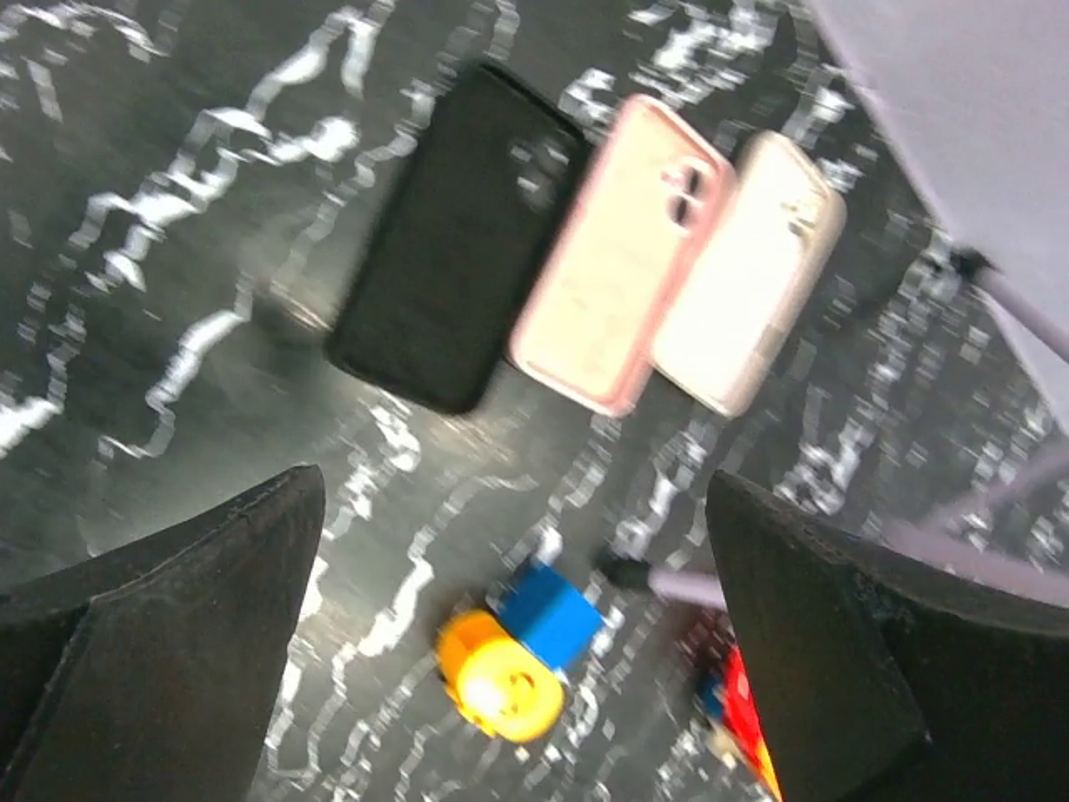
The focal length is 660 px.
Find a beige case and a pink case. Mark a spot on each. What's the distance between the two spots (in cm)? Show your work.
Beige case: at (747, 273), depth: about 38.3 cm
Pink case: at (622, 251), depth: about 33.8 cm
Offset in the image plane: about 8.1 cm
Depth offset = 38.3 - 33.8 = 4.5 cm
Straight-line distance = sqrt(offset in the image plane^2 + depth offset^2) = sqrt(8.1^2 + 4.5^2) = 9.3 cm
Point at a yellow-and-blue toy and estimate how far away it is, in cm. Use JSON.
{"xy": [503, 660], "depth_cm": 31.2}
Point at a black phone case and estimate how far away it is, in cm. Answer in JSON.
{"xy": [460, 234], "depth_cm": 30.0}
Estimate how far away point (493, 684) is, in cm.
31.2
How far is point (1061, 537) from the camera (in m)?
0.633
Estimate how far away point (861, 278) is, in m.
0.436
